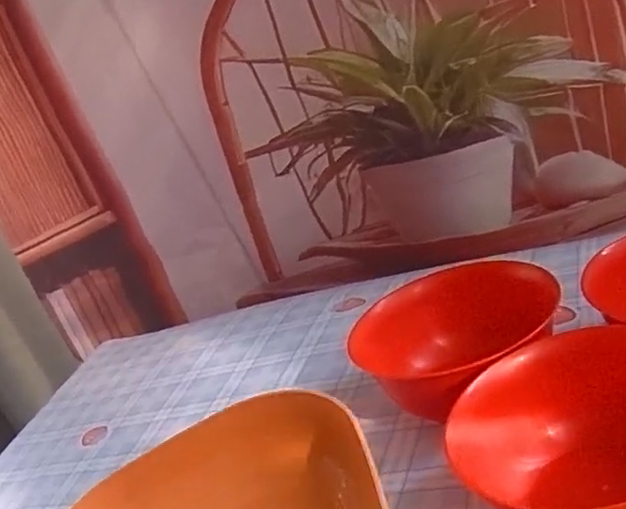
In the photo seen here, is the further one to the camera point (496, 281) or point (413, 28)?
point (413, 28)

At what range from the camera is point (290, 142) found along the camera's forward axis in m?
0.67

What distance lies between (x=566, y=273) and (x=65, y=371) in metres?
1.20

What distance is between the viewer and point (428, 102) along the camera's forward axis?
0.62m

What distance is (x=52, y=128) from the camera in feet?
2.40

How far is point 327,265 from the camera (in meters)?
0.72

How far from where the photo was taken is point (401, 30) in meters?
0.60

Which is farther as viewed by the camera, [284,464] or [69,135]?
[69,135]

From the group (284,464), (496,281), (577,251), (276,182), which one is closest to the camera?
(284,464)

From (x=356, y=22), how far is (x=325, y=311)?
0.26m

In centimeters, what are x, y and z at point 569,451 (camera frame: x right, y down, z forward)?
(11.6, 8.6, 29.3)

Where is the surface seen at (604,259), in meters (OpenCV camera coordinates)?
(0.158, -0.003, 0.363)

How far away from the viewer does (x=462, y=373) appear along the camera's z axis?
31.5 centimetres

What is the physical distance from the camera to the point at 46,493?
0.48 m

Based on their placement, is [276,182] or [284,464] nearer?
[284,464]

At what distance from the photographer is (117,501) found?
227 millimetres

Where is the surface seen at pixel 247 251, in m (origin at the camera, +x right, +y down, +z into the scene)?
(-0.069, -0.004, 0.745)

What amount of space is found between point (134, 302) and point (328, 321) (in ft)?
1.10

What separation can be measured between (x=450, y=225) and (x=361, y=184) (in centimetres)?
9.2

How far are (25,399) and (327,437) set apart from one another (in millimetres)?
1468

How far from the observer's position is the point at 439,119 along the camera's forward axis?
623 mm

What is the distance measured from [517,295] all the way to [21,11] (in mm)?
593

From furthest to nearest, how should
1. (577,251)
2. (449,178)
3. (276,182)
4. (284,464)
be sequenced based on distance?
(276,182) → (449,178) → (577,251) → (284,464)
